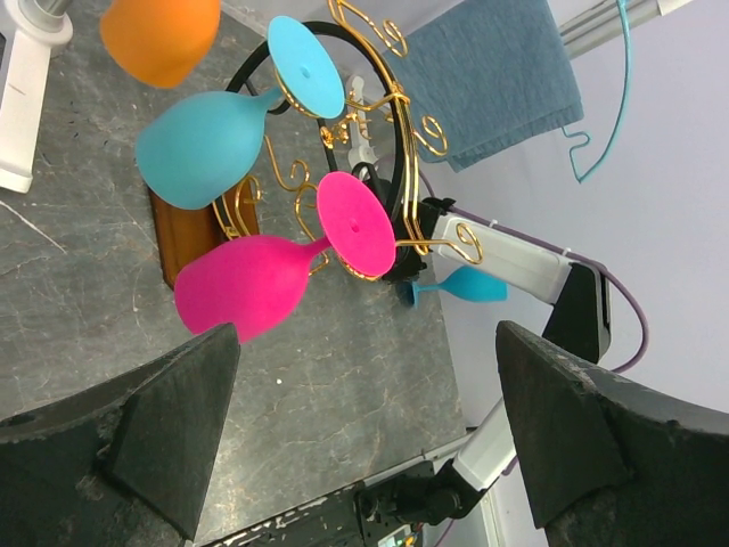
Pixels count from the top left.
[INFO] sensor-to-point at x=275, y=491 distance: 51.4 cm
[INFO] the point at x=576, y=475 depth: 9.0 cm
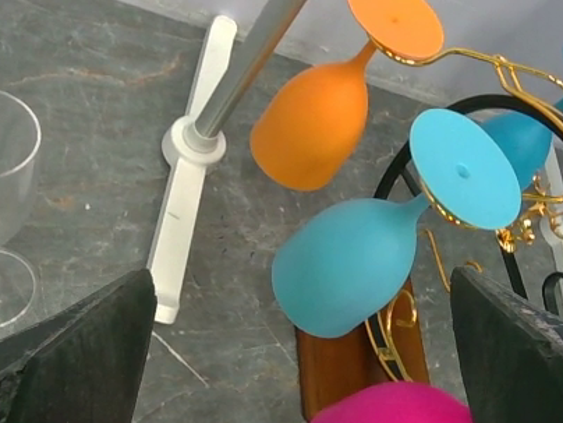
[INFO] sensor-to-point at x=498, y=64 distance: 39.8 cm
[INFO] the point at x=456, y=318 depth: 14.0 cm
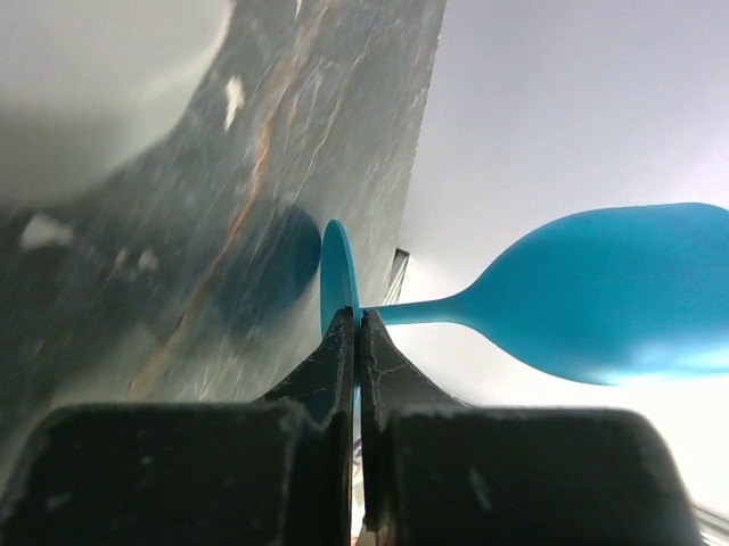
[INFO] sensor-to-point at x=334, y=405 distance: 7.5 cm
[INFO] the point at x=428, y=100 depth: 32.2 cm
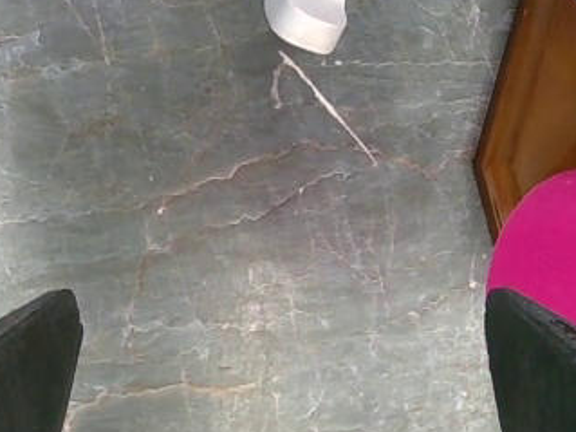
[INFO] sensor-to-point at x=141, y=46 distance: 29.0 cm
[INFO] the point at x=473, y=212 depth: 34.8 cm
